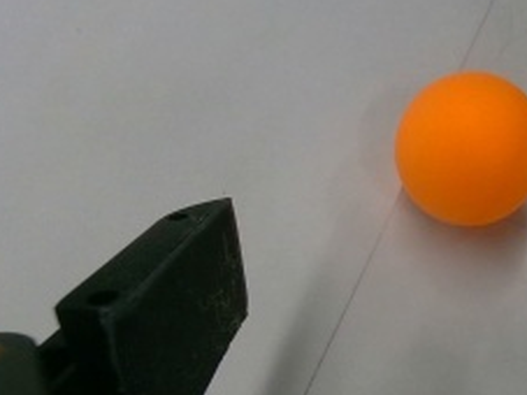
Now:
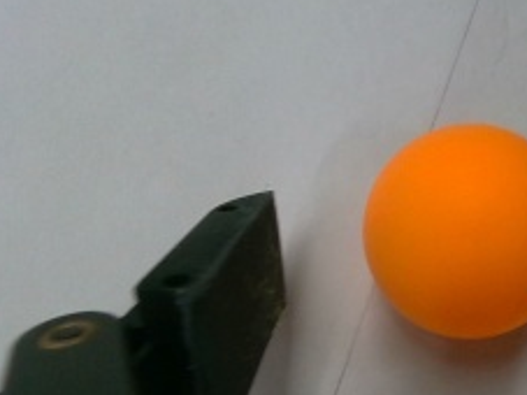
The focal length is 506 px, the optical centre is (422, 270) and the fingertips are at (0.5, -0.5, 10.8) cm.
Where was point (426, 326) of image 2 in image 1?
[436, 215]
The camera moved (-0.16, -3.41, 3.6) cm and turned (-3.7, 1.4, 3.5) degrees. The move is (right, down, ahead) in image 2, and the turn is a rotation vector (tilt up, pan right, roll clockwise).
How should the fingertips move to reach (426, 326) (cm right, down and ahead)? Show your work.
Same point in image 1: (436, 215)
Lens distortion: small
Corrected for the turn = (436, 215) rotated by (3.7, -1.4, -3.5) degrees = (419, 181)
Shift in y = 181 − 326 = -145 px
Pixels from centre = 181 − 270 = -89 px
Depth = (focal length × move down − pixels from centre × move ahead) ÷ shift = (506 × (-3.41) − (-89) × 3.6) ÷ (-145) = (-1725.46 − (-320.4)) ÷ (-145) = -1405.06 ÷ (-145) = 9.7 cm
Right of the camera = (x − centre x) × depth ÷ focal length = (426 − 422) × 9.7 ÷ 506 = 0.1 cm
Down from the camera = (y − centre y) × depth ÷ focal length = (326 − 270) × 9.7 ÷ 506 = 1.1 cm
Offset = (right, down, depth) − fingertips = (0.1, 1.1, 9.7) − (0.5, -0.5, 10.8) = (-0.4, 1.6, -1.1) cm
Would the fingertips close on that exact spot? maybe
